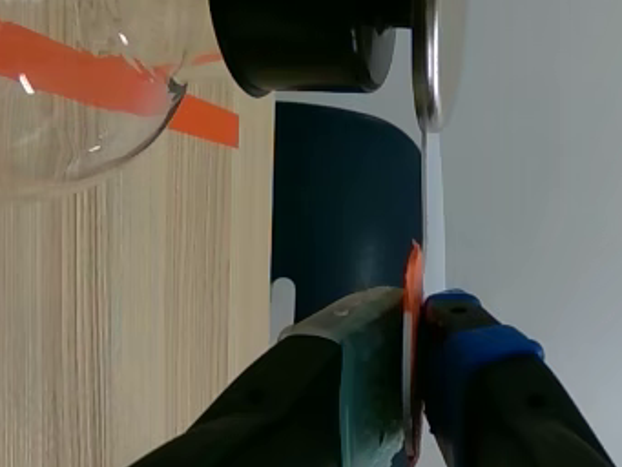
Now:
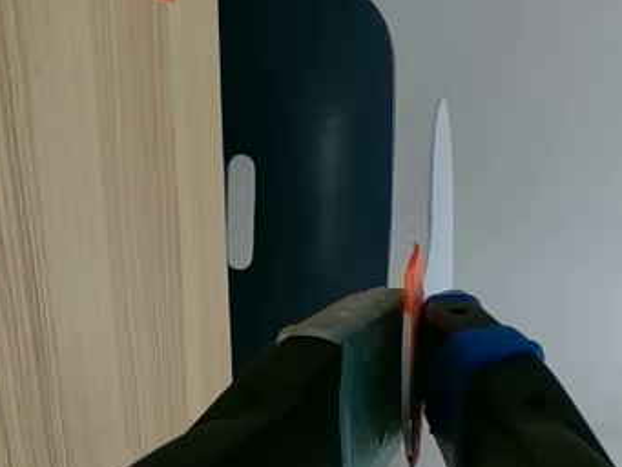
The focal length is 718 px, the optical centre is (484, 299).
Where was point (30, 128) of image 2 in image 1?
[108, 267]
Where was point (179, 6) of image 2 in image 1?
[241, 152]
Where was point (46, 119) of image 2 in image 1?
[122, 258]
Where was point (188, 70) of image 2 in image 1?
[245, 207]
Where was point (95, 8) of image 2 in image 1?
[171, 159]
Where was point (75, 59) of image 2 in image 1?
[151, 204]
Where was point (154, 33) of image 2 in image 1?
[218, 177]
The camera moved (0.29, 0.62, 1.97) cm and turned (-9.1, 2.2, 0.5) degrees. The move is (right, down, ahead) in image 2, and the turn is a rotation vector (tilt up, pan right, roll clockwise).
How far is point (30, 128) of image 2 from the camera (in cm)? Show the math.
Match in image 1: (108, 267)
Lens distortion: too large to triangulate
Depth ~ 28.3 cm
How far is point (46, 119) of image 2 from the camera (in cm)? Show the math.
Match in image 1: (122, 258)
Lens distortion: too large to triangulate
Depth ~ 29.3 cm
